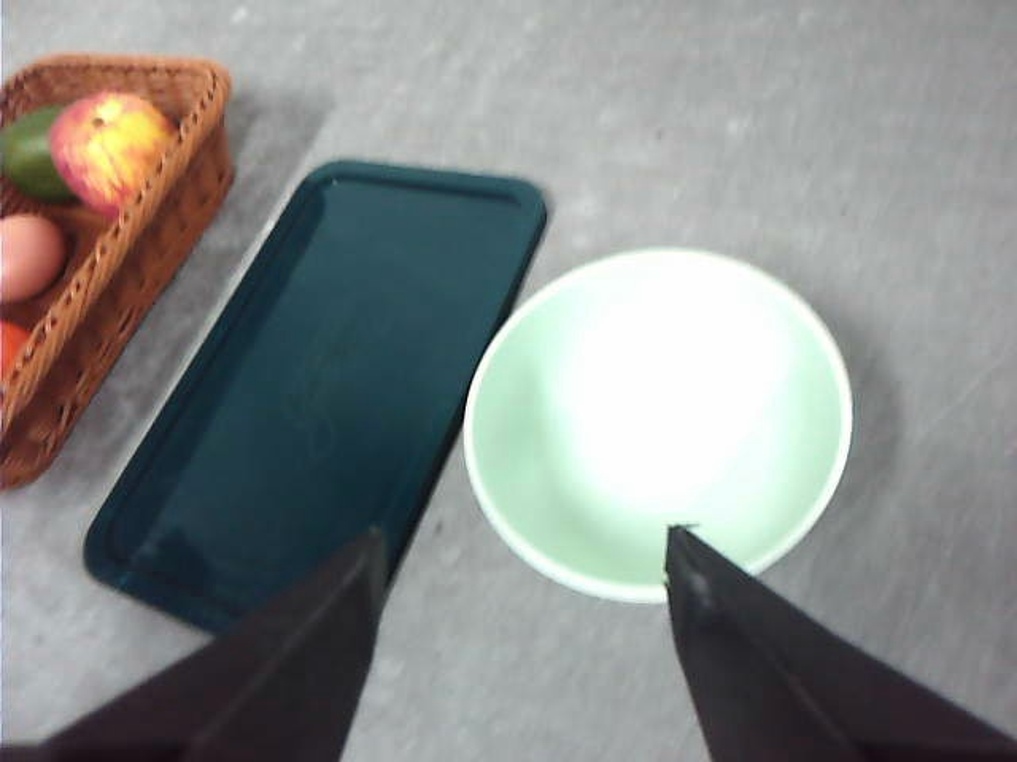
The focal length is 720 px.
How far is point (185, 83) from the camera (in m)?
0.429
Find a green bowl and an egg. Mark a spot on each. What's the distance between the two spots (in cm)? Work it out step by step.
Green bowl: at (665, 389), depth ≈ 32.2 cm
Egg: at (34, 257), depth ≈ 43.4 cm
Offset across the image ≈ 36.6 cm
Depth offset = 43.4 - 32.2 = 11.2 cm
Total distance = sqrt(offset across the image^2 + depth offset^2) = sqrt(36.6^2 + 11.2^2) = 38.3 cm
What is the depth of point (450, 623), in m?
0.297
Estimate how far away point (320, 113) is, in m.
0.474
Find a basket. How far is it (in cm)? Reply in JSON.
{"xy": [121, 262], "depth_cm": 37.4}
